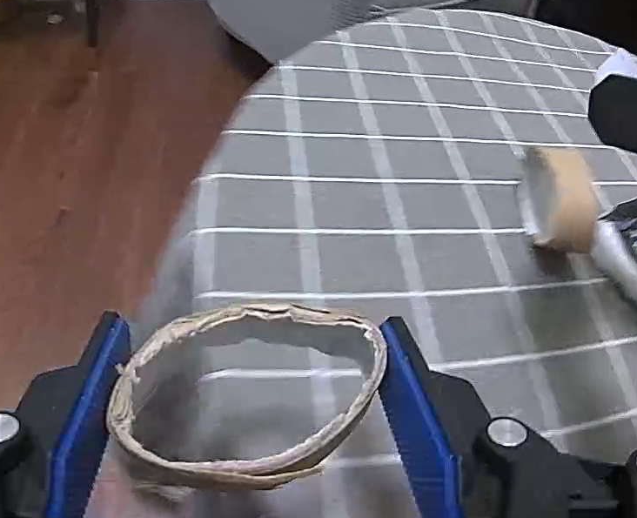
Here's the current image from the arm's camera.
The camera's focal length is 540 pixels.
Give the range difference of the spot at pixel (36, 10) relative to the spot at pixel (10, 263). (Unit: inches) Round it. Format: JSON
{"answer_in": 24}
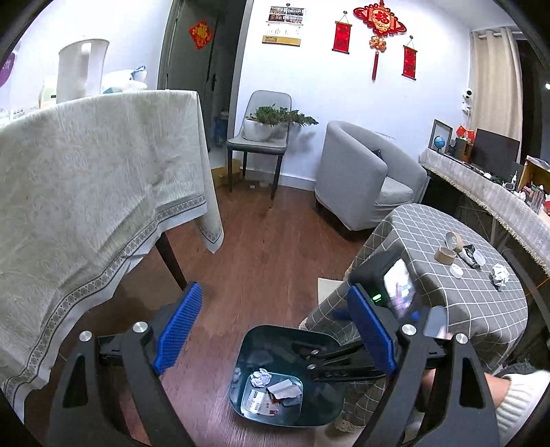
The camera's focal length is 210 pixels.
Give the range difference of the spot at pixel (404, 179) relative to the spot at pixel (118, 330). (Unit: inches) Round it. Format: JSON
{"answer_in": 30}
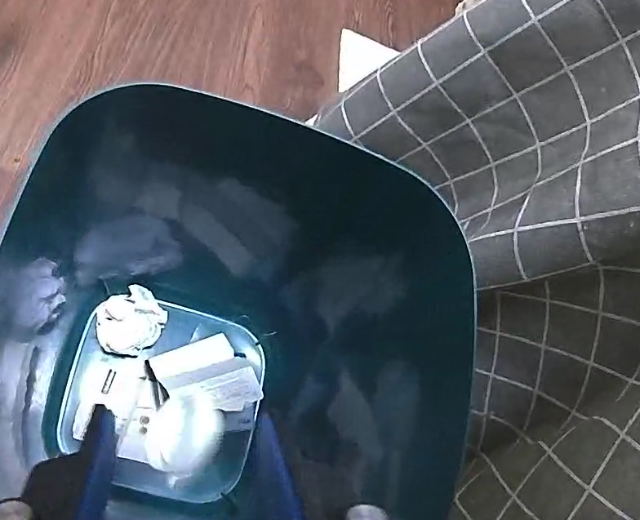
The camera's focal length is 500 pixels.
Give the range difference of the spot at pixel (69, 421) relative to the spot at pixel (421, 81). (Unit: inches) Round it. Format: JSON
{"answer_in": 3}
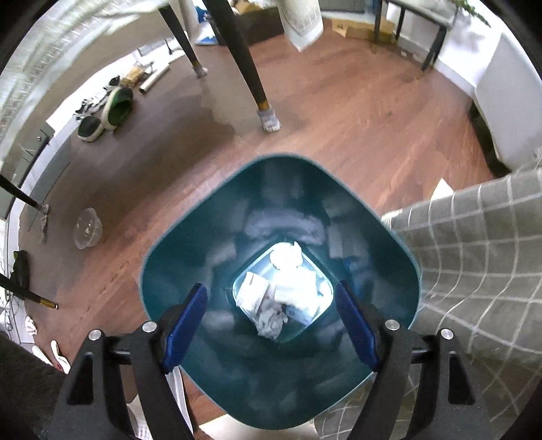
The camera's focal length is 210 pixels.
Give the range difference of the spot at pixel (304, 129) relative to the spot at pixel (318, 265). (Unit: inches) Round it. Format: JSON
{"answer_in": 5}
